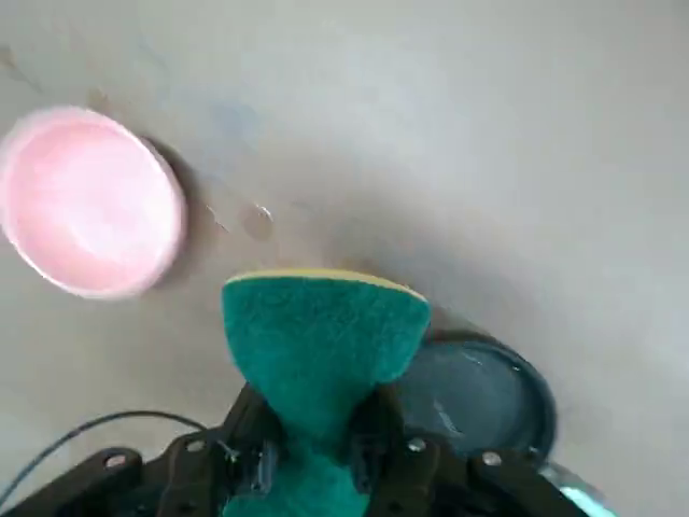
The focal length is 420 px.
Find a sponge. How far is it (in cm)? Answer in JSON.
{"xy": [320, 345], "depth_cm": 12.1}
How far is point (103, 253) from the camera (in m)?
0.345
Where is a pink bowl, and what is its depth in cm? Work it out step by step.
Pixel: (89, 204)
Edge pixels: (93, 111), (93, 297)
Size in pixels = 297 - 111 = 186 px
Actual size ≈ 13.7 cm
Depth = focal length × actual size / size in pixels = 420 × 13.7 / 186 = 30.9 cm
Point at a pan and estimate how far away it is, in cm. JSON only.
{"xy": [476, 395], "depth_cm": 36.5}
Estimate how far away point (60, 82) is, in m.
0.336
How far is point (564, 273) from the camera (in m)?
0.335
